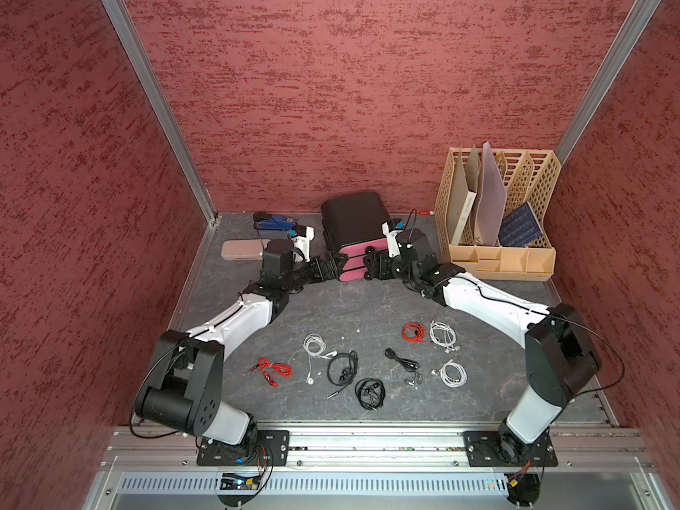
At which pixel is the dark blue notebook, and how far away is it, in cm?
(519, 227), 103.9 cm
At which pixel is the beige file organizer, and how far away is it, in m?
(490, 208), 1.040 m
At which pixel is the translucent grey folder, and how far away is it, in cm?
(490, 208), 104.5 cm
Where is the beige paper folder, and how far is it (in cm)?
(467, 166), 105.3 cm
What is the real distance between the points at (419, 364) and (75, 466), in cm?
78.1
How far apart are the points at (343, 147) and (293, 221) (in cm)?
32.1
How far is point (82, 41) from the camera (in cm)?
67.6
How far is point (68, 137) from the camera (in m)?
0.641
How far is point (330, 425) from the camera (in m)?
0.810
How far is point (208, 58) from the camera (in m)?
0.844
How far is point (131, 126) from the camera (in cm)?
82.8
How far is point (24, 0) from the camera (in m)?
0.558
